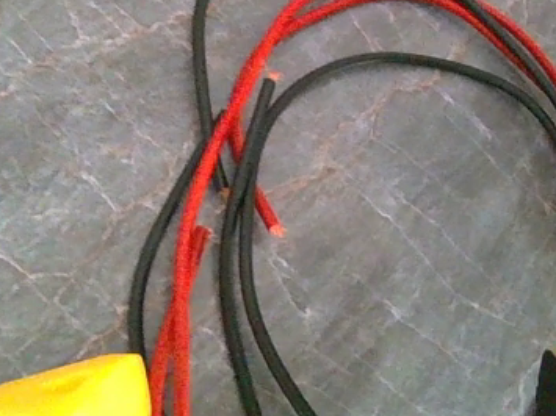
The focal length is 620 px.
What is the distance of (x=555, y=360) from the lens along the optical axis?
85 mm

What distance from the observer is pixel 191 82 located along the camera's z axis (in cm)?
16.0

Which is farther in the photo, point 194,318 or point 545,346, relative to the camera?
point 545,346

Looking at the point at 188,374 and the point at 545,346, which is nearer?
the point at 188,374

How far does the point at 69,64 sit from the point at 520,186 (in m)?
0.130

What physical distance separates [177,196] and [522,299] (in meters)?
0.099

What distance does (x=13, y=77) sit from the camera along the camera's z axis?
14.8 centimetres

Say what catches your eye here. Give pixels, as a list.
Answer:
- black wire (469, 69)
- red wire (210, 154)

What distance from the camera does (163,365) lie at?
138 mm

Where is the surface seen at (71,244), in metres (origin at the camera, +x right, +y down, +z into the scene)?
(-0.046, 0.008, 0.143)

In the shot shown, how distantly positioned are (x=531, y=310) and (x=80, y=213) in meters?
0.122

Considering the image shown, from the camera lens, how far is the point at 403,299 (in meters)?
0.161

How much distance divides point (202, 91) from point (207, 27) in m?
0.021

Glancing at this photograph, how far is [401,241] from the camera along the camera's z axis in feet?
0.541

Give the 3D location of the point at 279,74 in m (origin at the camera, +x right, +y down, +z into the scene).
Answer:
(0.001, -0.037, 0.167)

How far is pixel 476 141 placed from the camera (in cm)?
17.9

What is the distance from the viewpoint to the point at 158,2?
163mm
